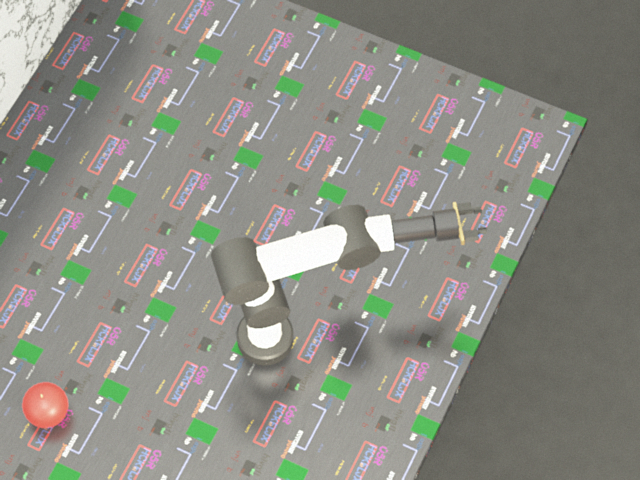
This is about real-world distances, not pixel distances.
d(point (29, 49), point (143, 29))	25 cm
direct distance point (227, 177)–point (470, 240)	58 cm
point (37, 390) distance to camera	323 cm
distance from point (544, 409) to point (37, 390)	122 cm
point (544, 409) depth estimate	393 cm
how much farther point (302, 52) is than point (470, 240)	49 cm
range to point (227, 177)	351 cm
